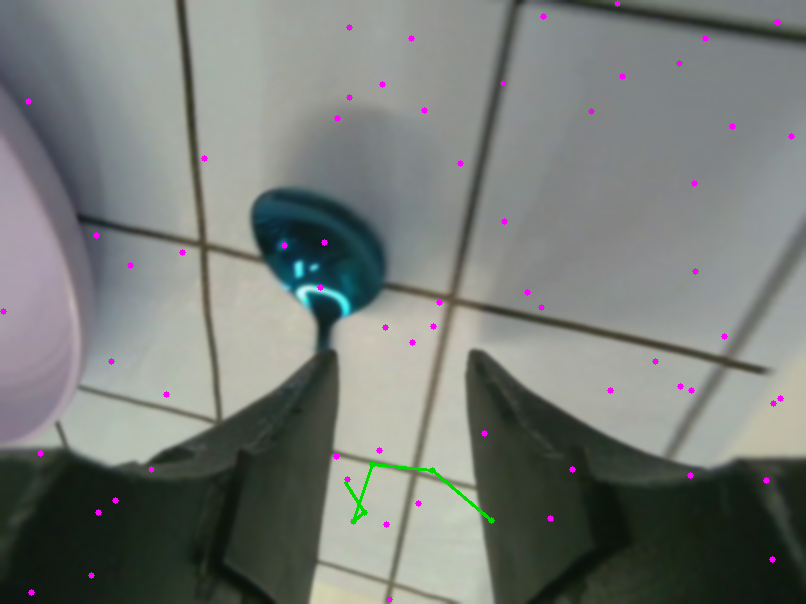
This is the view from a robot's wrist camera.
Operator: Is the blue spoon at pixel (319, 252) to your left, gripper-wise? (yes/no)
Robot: yes
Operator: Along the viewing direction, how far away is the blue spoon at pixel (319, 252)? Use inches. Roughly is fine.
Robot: 5 inches
